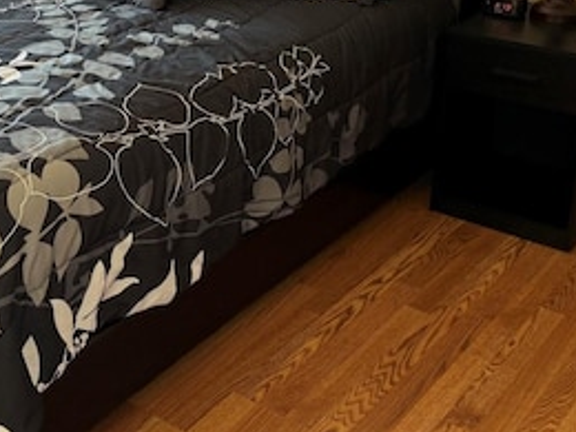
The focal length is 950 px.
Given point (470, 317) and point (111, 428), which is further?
point (470, 317)

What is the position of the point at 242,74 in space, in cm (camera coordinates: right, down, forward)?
(-11, -34, 226)

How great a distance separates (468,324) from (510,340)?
10 cm

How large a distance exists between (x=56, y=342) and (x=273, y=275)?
86cm

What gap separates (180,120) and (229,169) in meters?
0.18

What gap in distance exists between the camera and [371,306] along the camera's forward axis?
2.55 m

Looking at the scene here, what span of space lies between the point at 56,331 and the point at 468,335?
1129 millimetres

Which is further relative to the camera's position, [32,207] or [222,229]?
[222,229]

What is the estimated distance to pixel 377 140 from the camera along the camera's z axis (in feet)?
9.02

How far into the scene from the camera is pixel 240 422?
7.02ft

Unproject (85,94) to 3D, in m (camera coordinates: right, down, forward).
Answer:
(-0.44, -0.27, 2.04)

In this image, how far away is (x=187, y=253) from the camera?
6.78ft

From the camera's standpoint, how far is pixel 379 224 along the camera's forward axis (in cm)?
295

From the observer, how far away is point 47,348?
5.67 feet

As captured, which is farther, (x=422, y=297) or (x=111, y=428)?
(x=422, y=297)

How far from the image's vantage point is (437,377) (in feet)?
7.62

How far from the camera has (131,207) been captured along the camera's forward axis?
6.19ft

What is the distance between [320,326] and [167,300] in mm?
563

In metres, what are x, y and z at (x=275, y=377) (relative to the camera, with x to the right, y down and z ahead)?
(-0.03, 0.37, 2.28)

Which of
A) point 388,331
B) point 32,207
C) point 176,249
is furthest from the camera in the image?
point 388,331

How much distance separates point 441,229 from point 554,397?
752 mm

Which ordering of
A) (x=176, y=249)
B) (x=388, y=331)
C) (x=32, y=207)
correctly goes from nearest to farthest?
1. (x=32, y=207)
2. (x=176, y=249)
3. (x=388, y=331)

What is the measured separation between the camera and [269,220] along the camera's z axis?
2.34 meters
